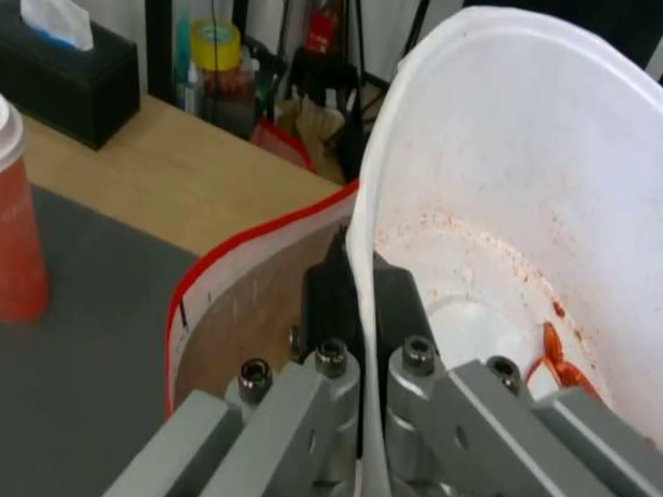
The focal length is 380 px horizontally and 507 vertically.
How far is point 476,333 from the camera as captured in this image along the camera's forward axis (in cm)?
20.4

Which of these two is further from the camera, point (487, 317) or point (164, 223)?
point (164, 223)

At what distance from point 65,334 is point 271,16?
1528 millimetres

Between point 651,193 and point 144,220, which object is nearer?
point 651,193

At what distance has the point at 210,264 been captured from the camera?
201mm

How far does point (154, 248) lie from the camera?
52.7 cm

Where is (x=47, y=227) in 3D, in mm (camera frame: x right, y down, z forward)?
(-380, -22, 492)

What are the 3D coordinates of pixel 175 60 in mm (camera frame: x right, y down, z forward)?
(-384, -347, 921)

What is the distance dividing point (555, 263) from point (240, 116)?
2.965 feet

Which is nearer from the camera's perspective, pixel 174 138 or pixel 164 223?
pixel 164 223

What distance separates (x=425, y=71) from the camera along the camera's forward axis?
0.152m

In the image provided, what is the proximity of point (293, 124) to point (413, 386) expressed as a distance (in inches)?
74.15

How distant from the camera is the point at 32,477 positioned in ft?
1.147

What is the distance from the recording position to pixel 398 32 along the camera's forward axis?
2.714 metres

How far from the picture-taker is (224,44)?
897mm

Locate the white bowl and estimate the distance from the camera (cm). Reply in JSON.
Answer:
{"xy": [558, 210], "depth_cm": 21.2}

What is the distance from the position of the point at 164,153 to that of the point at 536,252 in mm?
594

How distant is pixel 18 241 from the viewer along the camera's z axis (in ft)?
1.191
